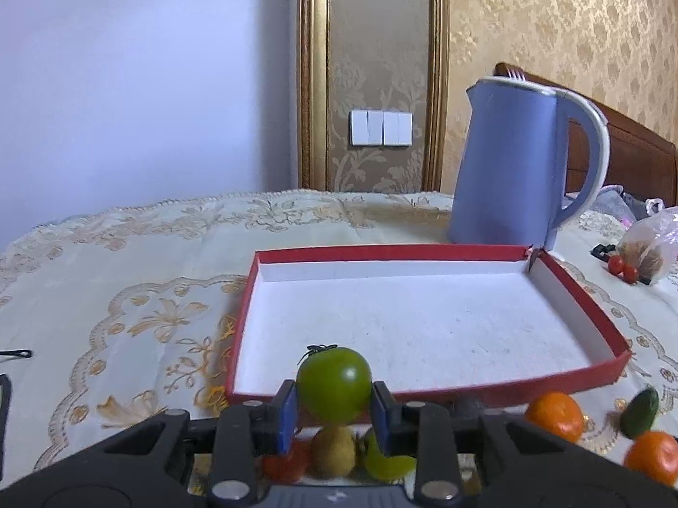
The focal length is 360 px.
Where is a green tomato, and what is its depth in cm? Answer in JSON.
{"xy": [334, 379], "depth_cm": 14.0}
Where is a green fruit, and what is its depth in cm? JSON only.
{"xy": [384, 468], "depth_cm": 17.3}
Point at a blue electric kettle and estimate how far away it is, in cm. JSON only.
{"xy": [511, 177], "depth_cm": 36.6}
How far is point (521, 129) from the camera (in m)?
0.34
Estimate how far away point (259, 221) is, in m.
0.50
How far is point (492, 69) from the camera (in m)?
0.87
